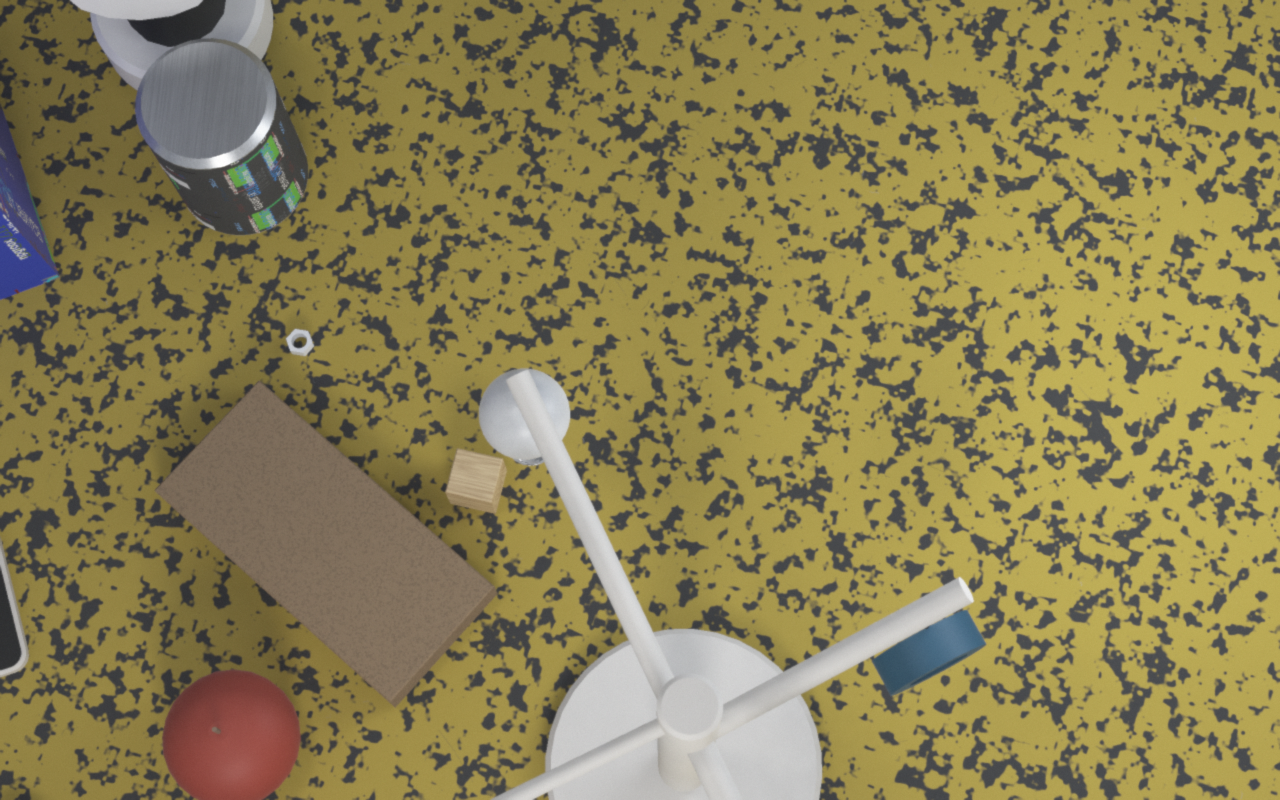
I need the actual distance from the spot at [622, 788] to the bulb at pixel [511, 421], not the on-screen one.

~23.4 cm

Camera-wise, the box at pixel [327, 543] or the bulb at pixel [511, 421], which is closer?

The bulb

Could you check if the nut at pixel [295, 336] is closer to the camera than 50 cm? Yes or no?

No

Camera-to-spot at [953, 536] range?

~112.0 cm

